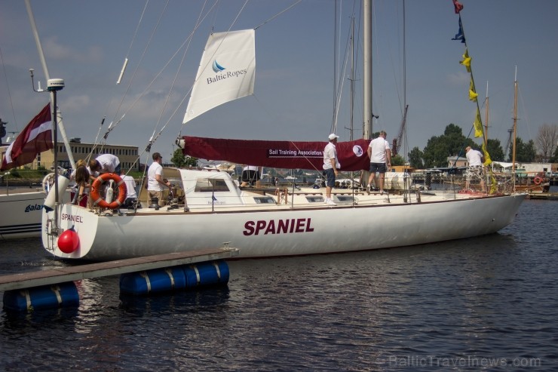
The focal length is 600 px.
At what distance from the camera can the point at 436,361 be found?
8914 mm

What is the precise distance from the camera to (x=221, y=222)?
15328 millimetres

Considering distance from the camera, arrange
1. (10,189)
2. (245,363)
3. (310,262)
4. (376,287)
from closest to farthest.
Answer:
(245,363), (376,287), (310,262), (10,189)

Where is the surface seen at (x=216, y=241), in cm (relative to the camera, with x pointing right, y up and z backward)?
(-160, -142, -1532)

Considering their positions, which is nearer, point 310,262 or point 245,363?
point 245,363

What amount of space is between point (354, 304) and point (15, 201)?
13357 millimetres

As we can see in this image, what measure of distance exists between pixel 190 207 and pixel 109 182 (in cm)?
215

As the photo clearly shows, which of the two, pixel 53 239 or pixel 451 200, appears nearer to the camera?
pixel 53 239

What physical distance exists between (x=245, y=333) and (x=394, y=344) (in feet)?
8.12

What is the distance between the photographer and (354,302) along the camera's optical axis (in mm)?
12039

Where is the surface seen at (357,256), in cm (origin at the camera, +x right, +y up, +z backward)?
(219, -199, -1695)

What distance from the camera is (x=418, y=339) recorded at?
983 cm

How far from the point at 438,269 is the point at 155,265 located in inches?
283

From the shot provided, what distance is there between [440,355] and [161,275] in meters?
6.15

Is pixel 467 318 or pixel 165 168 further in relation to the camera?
pixel 165 168

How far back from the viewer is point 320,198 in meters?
17.9

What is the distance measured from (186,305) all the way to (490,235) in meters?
13.3

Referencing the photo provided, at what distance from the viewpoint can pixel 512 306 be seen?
38.6ft

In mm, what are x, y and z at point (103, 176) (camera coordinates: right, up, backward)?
(-4209, 217, -14500)

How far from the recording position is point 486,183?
20.4m

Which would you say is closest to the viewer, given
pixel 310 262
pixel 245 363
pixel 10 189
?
pixel 245 363

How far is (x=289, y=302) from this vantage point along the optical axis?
39.4ft

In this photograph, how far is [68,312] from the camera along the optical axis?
36.9 ft
